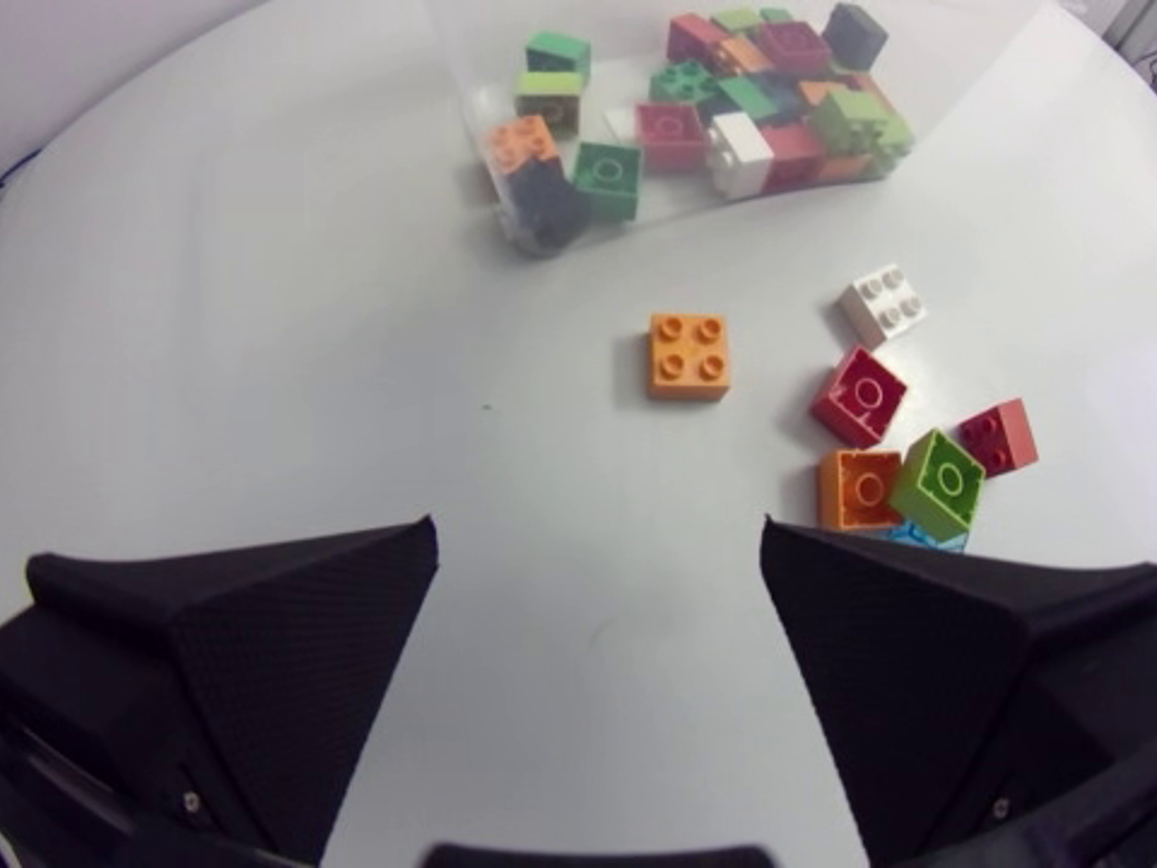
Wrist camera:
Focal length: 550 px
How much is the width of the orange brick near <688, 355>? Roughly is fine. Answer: 3 cm
